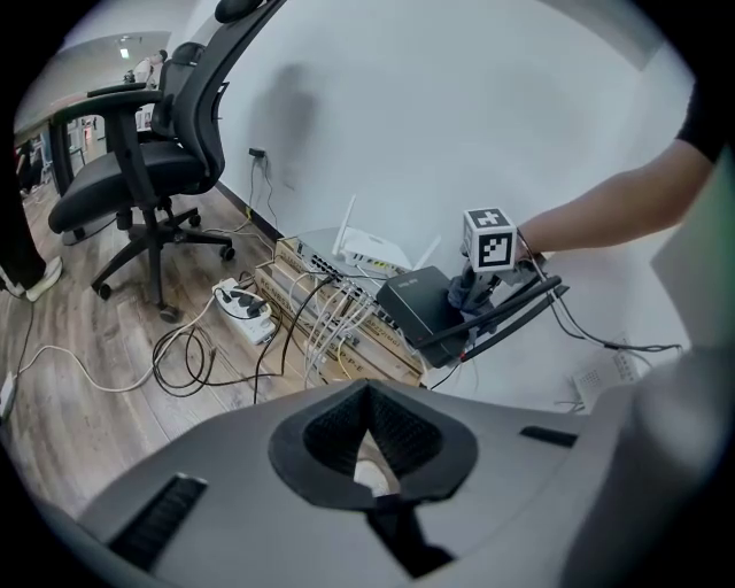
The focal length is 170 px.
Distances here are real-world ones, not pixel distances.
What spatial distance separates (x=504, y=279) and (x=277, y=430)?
316 mm

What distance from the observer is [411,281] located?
0.33 metres

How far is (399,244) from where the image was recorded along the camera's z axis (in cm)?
53.8

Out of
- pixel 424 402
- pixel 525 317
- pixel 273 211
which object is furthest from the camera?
pixel 273 211

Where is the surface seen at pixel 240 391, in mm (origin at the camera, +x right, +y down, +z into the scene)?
(-369, 286, 401)

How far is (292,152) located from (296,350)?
29.54 inches

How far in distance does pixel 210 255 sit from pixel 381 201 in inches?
31.15

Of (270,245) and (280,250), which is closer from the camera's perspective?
(280,250)

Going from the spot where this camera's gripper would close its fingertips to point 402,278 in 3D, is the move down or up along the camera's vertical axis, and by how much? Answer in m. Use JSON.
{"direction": "up", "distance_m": 0.082}

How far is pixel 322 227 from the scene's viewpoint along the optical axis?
658 mm

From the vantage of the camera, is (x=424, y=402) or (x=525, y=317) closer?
(x=424, y=402)

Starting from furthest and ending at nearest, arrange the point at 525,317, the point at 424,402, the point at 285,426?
the point at 525,317
the point at 424,402
the point at 285,426

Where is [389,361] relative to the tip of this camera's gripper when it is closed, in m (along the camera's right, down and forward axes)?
(0.046, 0.106, 0.280)

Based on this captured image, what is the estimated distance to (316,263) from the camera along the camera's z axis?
1.193ft

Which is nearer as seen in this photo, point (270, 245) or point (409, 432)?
point (409, 432)

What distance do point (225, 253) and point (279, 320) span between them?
1.564 ft

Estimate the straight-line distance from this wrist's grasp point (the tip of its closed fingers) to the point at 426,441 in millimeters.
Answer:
56

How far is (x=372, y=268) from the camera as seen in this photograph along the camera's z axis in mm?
381

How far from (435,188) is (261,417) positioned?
540mm

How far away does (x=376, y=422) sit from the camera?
0.09m

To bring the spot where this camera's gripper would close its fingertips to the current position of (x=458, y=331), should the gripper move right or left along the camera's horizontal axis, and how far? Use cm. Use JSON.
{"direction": "right", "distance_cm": 11.2}

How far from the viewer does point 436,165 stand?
14.92 inches

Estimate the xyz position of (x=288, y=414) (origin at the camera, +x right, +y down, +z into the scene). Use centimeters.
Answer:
(-3.4, 5.3, 6.3)

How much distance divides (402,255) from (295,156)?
598 millimetres

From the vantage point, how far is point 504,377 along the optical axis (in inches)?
18.11

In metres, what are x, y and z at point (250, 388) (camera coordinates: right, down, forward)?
(-0.341, 0.280, 0.416)

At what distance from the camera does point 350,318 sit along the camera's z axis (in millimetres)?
318
